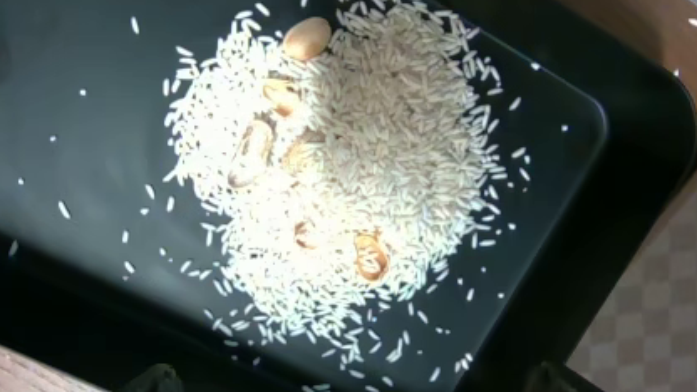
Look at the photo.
I want to know how far the point at (228, 310) is from the camera.
A. 22.4cm
B. 12.7cm
Answer:
A
I want to know how far the point at (508, 101) is from the camera.
A. 40.3cm
B. 21.7cm
Answer:
B
I want to know how far the point at (429, 161) is from the camera.
A. 21.7cm
B. 12.1cm
Answer:
A
I want to know how far the point at (47, 317) is from the camera.
A. 20.2cm
B. 30.3cm
Answer:
A
I want to know how far the point at (429, 124) is from the camera.
A. 21.5cm
B. 12.5cm
Answer:
A
